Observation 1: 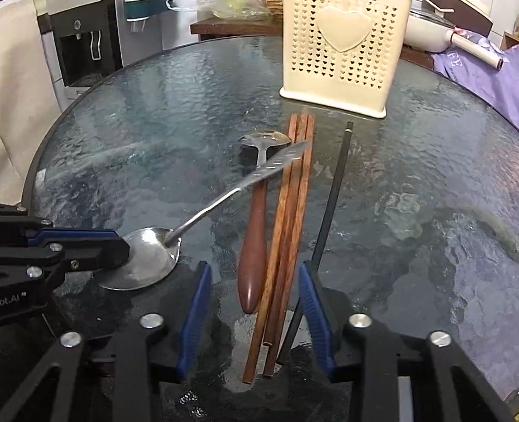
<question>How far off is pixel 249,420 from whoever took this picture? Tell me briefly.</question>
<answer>Maybe 10.4 centimeters.</answer>
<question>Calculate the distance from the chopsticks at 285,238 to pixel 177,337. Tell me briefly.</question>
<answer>Approximately 10.5 centimeters.</answer>
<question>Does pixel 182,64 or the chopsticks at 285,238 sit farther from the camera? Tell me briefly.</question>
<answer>My answer is pixel 182,64.</answer>
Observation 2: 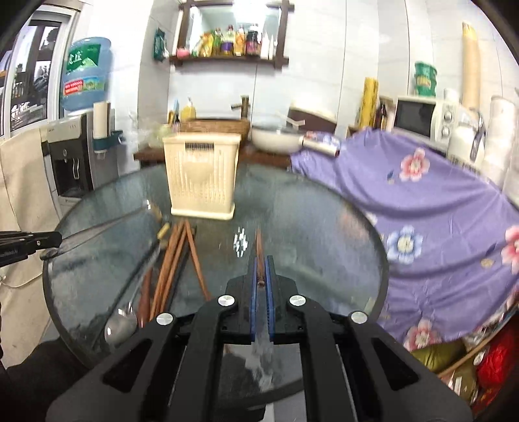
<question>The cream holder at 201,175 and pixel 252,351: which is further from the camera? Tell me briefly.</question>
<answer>It would be the cream holder at 201,175.</answer>
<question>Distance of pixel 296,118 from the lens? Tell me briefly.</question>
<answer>It's 104.5 centimeters away.</answer>
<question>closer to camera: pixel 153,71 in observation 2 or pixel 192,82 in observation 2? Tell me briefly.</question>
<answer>That would be pixel 153,71 in observation 2.</answer>
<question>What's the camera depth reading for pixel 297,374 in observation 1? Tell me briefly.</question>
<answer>I'd say 12.1 centimeters.</answer>
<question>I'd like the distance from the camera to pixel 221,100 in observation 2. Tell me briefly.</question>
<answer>Its depth is about 117.5 centimeters.</answer>
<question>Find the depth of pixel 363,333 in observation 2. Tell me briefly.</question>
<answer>Somewhere near 5.6 centimeters.</answer>
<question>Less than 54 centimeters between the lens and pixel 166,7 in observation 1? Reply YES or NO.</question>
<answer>NO</answer>
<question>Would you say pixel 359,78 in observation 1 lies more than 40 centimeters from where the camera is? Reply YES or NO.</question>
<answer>NO</answer>
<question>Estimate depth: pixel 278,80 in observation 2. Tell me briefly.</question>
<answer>Estimated at 112.1 centimeters.</answer>
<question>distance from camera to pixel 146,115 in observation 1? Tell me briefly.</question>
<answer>Approximately 29.4 centimeters.</answer>
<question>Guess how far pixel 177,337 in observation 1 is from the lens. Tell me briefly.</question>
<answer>Roughly 7.4 centimeters from the viewpoint.</answer>
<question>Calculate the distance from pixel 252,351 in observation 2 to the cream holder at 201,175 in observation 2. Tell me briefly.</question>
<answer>Estimated: 29.9 centimeters.</answer>
